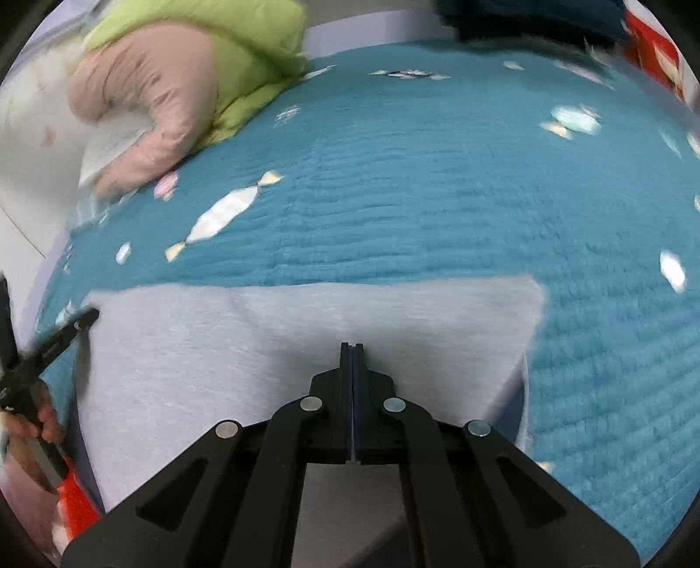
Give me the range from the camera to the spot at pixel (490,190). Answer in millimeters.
The depth is 187 mm.
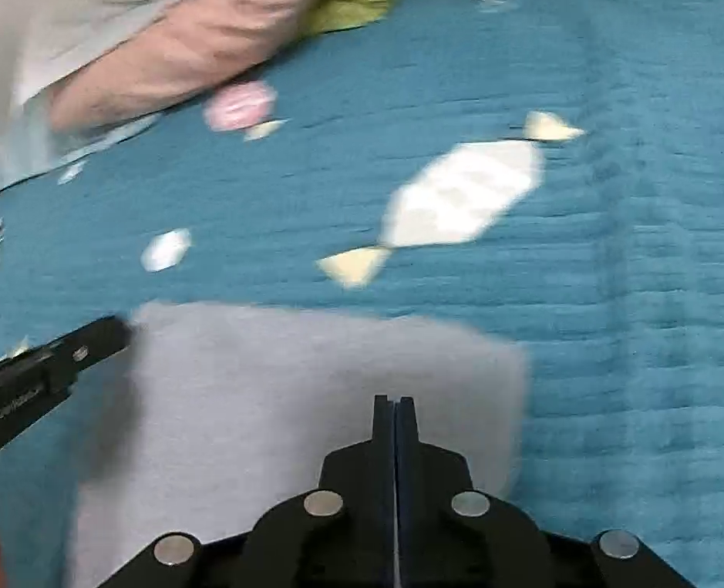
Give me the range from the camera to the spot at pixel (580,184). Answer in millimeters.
The depth is 225 mm.
